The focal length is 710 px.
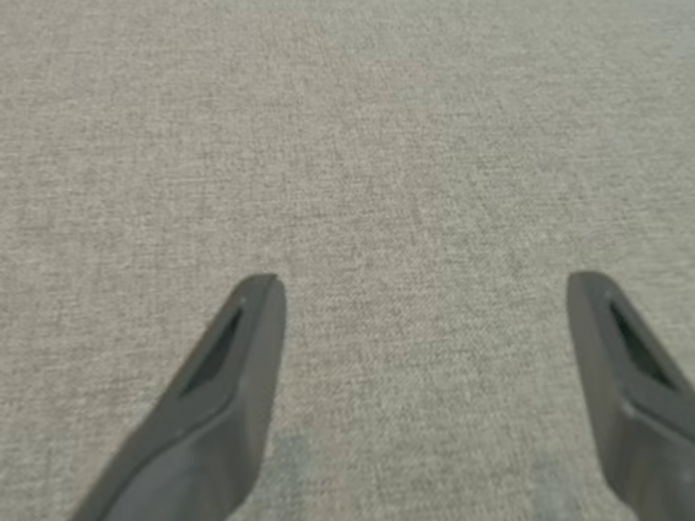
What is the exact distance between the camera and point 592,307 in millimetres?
91

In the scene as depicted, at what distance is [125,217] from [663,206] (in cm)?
13.6

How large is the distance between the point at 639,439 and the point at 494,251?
0.316ft

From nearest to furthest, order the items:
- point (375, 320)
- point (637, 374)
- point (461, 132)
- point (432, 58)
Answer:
point (637, 374) < point (375, 320) < point (461, 132) < point (432, 58)

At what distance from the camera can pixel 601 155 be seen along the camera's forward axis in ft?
0.64

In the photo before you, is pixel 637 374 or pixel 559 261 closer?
pixel 637 374

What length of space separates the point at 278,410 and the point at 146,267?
0.05 m

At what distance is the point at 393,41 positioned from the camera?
0.24 m

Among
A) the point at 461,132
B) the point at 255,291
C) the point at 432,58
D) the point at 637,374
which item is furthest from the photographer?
the point at 432,58

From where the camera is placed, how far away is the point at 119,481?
0.246ft

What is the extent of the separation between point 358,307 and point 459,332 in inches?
0.89

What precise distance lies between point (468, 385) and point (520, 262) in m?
0.04

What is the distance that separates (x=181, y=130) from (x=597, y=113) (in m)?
0.12

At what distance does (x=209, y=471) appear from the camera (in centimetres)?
8.0

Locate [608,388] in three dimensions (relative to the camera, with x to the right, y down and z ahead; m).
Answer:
(0.031, 0.015, 0.080)

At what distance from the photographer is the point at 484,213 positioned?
0.18 meters

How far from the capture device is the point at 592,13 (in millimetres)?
269

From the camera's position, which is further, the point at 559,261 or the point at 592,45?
the point at 592,45

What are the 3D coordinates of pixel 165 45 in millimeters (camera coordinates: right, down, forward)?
(-58, -70, 238)

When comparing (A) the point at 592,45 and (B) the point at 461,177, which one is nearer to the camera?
(B) the point at 461,177

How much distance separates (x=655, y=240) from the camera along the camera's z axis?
170 mm

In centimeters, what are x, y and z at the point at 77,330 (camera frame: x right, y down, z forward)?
(-5.3, 1.4, 15.1)

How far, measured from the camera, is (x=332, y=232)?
0.17 meters
